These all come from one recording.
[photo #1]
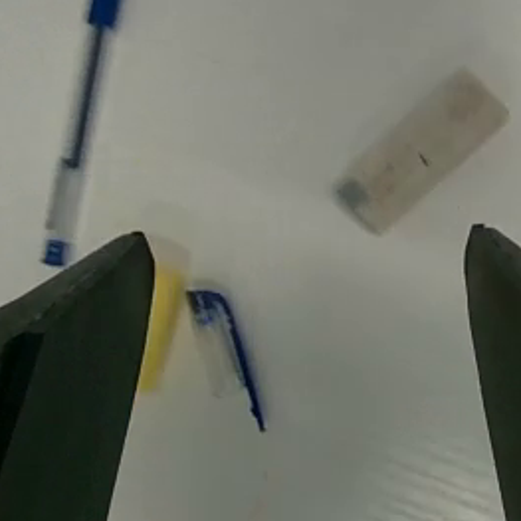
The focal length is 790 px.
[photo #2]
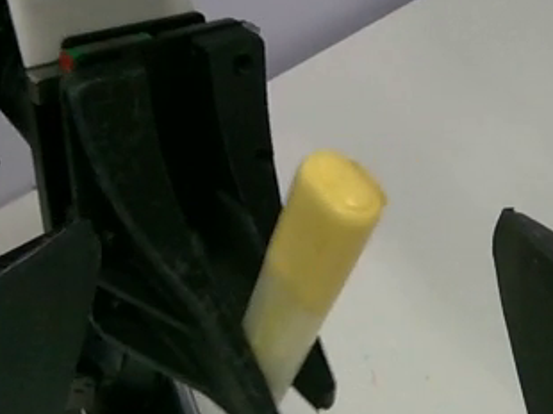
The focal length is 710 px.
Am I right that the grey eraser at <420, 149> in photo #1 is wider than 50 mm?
No
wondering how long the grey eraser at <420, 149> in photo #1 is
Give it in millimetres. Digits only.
59
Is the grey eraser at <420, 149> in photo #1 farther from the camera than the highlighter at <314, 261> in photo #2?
Yes
